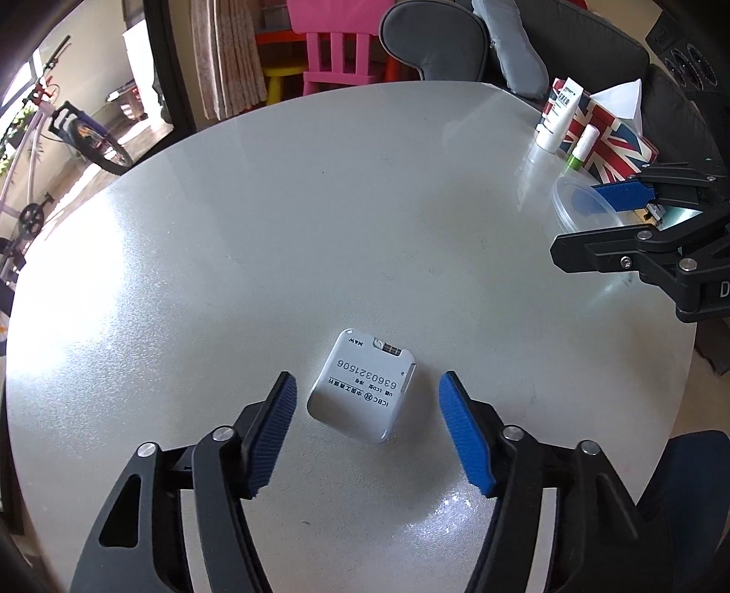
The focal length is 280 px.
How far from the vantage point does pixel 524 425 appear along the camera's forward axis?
124mm

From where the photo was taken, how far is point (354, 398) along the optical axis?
12.0 cm

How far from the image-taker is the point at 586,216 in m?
0.109

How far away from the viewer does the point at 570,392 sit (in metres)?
0.132

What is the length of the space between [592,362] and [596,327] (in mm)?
30

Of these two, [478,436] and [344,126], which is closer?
[478,436]

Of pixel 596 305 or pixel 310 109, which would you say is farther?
pixel 310 109

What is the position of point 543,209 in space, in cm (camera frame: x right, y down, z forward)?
(15.6, -9.0, 20.4)

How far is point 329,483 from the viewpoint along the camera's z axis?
0.109 m

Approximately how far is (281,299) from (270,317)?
0.012m

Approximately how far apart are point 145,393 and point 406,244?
0.600ft

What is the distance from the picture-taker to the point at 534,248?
180 mm

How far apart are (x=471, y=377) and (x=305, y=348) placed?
86 mm

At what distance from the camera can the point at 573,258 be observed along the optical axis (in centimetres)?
9.9

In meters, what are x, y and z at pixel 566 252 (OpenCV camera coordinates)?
(0.088, -0.026, 0.100)

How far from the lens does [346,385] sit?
0.402 feet

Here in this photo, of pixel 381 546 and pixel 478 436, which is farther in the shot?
pixel 381 546

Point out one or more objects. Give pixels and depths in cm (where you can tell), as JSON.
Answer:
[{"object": "white tube", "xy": [559, 114], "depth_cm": 21.3}, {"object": "container", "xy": [580, 205], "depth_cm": 11.1}, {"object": "Union Jack tissue box", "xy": [607, 137]}, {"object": "green-capped stick", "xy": [581, 149], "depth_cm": 22.7}, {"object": "round grey table", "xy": [320, 205], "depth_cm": 18.2}, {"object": "pink chair", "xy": [338, 50]}]
